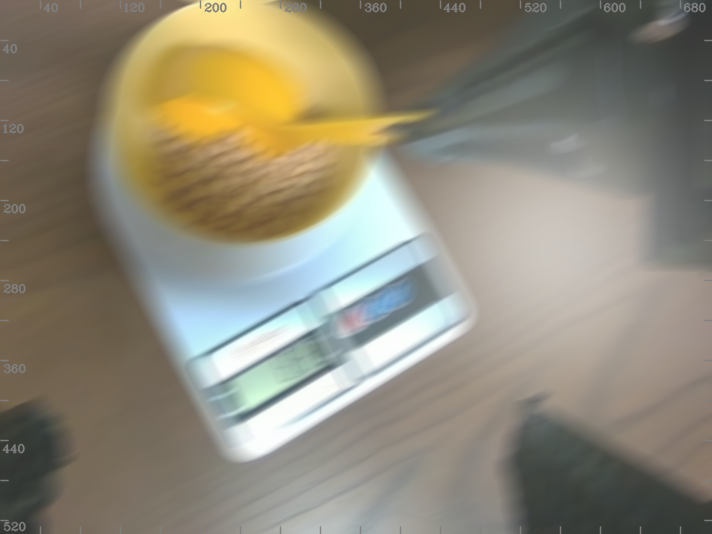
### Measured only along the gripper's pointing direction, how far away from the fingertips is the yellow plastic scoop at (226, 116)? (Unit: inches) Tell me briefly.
5.5 inches along the approach axis.

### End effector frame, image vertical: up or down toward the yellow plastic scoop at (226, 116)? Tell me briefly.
Up from the camera's view.

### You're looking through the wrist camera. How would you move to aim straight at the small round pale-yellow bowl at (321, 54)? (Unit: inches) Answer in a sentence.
Slide 0.7 inches right and 2.5 inches up.

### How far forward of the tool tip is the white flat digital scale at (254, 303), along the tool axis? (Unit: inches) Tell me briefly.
Roughly 5.9 inches ahead of the tips.

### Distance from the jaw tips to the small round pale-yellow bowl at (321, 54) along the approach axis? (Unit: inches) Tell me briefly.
Something like 7.3 inches.

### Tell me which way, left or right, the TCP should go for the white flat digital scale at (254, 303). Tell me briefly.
Left, as far as I can tell.

